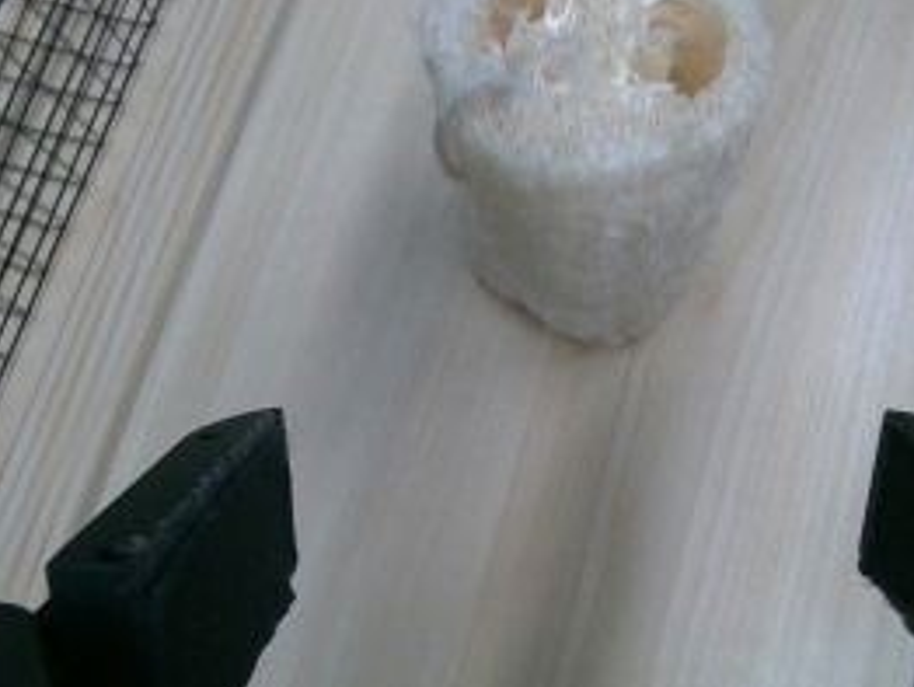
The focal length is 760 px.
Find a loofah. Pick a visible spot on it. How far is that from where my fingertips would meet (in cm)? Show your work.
Where the fingertips would meet: at (577, 455), depth ≈ 11.4 cm
Loofah: at (598, 81), depth ≈ 12.4 cm
Ahead = object depth − fingertip depth = 12.4 − 11.4 = 1.0 cm
Right of the fingertips ≈ 0.4 cm
Down from the fingertips ≈ -6.1 cm
Total distance = √(ahead² + right² + down²) = √(1.0² + 0.4² + (-6.1)²) = 6.2 cm
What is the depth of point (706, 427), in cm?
19.2
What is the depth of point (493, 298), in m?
0.201
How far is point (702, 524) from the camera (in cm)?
18.8
